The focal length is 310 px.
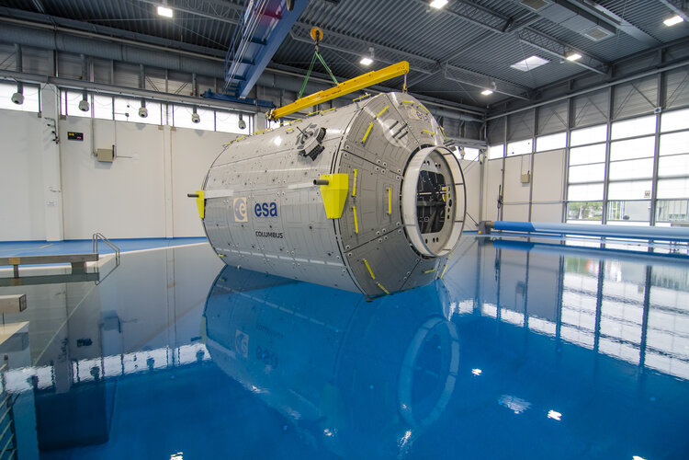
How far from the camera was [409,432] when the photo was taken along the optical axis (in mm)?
1850

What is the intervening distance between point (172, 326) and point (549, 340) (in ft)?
13.2

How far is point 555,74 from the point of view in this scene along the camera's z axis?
1550 cm

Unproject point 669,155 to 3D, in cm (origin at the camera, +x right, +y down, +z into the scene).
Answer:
(1384, -319, 1314)

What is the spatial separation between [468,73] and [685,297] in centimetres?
1296

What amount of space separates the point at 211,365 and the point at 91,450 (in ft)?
3.19

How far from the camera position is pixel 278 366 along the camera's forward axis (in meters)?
2.62

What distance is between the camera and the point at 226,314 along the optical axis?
3.90 meters

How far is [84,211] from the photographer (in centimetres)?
1197

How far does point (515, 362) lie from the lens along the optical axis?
2.68 meters

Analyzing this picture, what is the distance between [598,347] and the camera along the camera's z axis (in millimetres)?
2969

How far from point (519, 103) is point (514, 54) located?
6.09 m

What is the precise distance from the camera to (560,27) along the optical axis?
37.1 feet

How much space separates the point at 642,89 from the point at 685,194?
5023 millimetres

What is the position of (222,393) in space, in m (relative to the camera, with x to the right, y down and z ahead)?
(-0.88, 1.17, 2.22)

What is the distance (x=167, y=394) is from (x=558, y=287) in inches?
228

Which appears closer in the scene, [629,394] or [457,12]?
[629,394]

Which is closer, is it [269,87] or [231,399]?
[231,399]

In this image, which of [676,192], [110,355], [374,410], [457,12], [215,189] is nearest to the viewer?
[374,410]

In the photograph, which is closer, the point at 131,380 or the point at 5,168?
the point at 131,380

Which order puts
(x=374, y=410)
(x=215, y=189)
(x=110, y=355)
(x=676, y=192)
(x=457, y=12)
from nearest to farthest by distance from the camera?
(x=374, y=410) < (x=110, y=355) < (x=215, y=189) < (x=457, y=12) < (x=676, y=192)

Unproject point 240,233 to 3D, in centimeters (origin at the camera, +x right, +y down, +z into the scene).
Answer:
(-183, 6, 543)

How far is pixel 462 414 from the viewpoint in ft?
6.57
